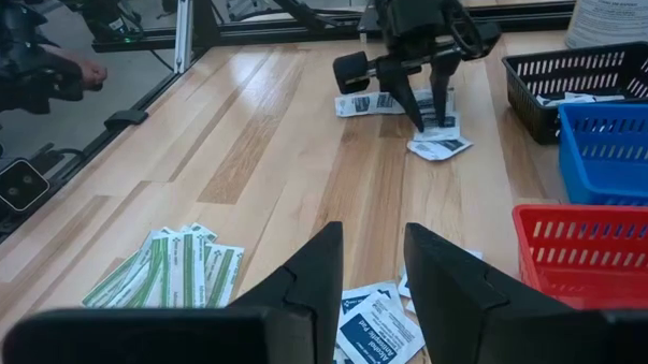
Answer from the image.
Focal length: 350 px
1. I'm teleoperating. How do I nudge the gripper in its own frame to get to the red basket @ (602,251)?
Right 6.6 inches, down 3.0 inches, forward 4.2 inches
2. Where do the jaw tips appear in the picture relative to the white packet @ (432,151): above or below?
Below
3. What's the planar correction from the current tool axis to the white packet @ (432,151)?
Right 3.4 inches, down 2.0 inches
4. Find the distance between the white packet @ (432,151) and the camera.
14.5 inches
